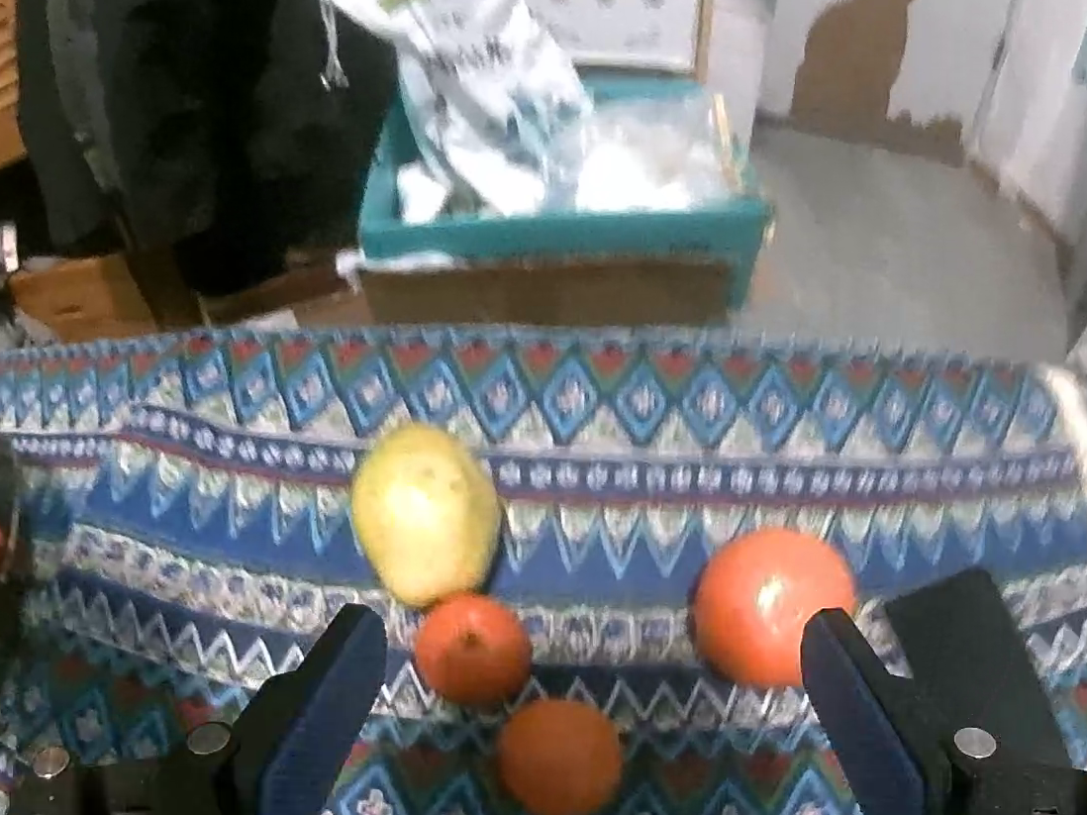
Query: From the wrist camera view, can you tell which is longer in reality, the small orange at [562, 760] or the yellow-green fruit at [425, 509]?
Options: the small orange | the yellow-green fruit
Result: the yellow-green fruit
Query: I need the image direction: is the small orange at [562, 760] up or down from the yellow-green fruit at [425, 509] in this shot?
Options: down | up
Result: down
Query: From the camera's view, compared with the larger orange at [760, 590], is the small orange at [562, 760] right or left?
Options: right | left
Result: left
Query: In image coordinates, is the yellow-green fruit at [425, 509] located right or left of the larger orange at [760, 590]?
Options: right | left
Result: left
